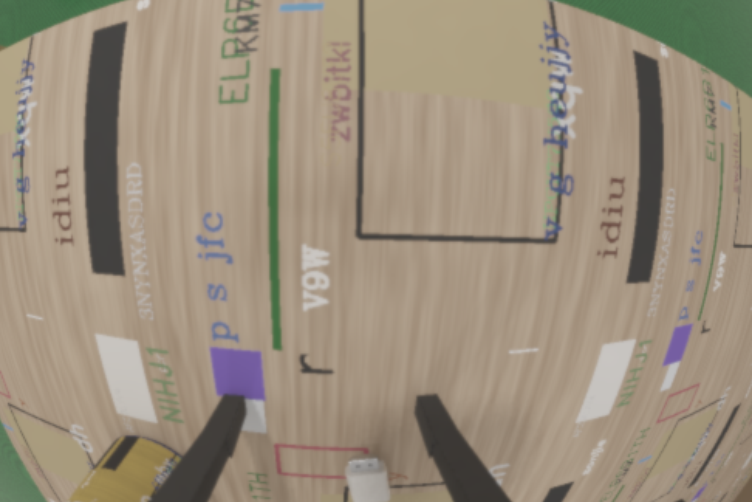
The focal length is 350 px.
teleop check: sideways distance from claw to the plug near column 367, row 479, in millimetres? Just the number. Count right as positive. 18
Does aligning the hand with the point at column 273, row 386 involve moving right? Nope.
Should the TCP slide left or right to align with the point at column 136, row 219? left
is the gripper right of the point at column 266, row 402 Yep.
